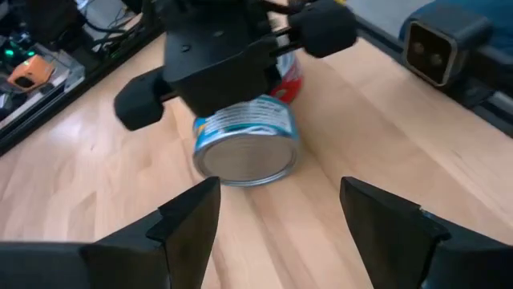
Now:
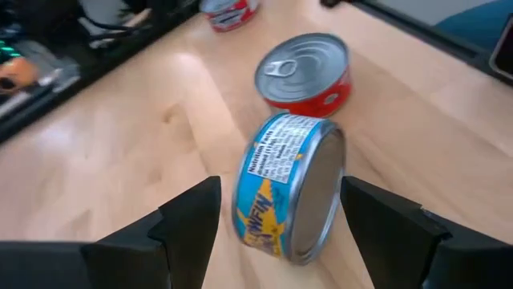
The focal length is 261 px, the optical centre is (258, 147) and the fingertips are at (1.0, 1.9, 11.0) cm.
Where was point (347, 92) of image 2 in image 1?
[296, 88]
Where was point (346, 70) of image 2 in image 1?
[292, 68]
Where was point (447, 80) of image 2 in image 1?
[376, 75]
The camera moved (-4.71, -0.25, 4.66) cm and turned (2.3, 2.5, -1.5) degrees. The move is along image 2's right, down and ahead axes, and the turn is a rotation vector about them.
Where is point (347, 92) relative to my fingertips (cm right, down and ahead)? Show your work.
Match in image 1: (296, 88)
Lens distortion: small
Corrected for the turn = (296, 88) rotated by (-2.3, -2.5, 1.5) degrees = (286, 100)
Parallax in x = 286 − 347 = -61 px
Pixels from centre = 286 − 258 = 28 px
Depth = (focal length × move right − pixels from centre × move ahead) ÷ parallax = (261 × (-4.71) − 28 × 4.66) ÷ (-61) = (-1229.31 − 130.48) ÷ (-61) = -1359.79 ÷ (-61) = 22.3 cm
Right of the camera = (x − centre x) × depth ÷ focal length = (347 − 258) × 22.3 ÷ 261 = 7.6 cm
Down from the camera = (y − centre y) × depth ÷ focal length = (92 − 147) × 22.3 ÷ 261 = -4.7 cm
From the fingertips = (right, down, depth) − fingertips = (7.6, -4.7, 22.3) − (1.0, 1.9, 11.0) = (6.6, -6.6, 11.3) cm
Would closing now pinch that exact spot? no
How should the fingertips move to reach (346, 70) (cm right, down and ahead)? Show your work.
Match in image 1: (292, 68)
Lens distortion: small
Corrected for the turn = (292, 68) rotated by (-2.3, -2.5, 1.5) degrees = (282, 80)
Parallax in x = 282 − 346 = -64 px
Pixels from centre = 282 − 258 = 24 px
Depth = (focal length × move right − pixels from centre × move ahead) ÷ parallax = (261 × (-4.71) − 24 × 4.66) ÷ (-64) = (-1229.31 − 111.84) ÷ (-64) = -1341.15 ÷ (-64) = 21.0 cm
Right of the camera = (x − centre x) × depth ÷ focal length = (346 − 258) × 21.0 ÷ 261 = 7.1 cm
Down from the camera = (y − centre y) × depth ÷ focal length = (70 − 147) × 21.0 ÷ 261 = -6.2 cm
From the fingertips = (right, down, depth) − fingertips = (7.1, -6.2, 21.0) − (1.0, 1.9, 11.0) = (6.1, -8.1, 10.0) cm
Would closing now pinch that exact spot? no
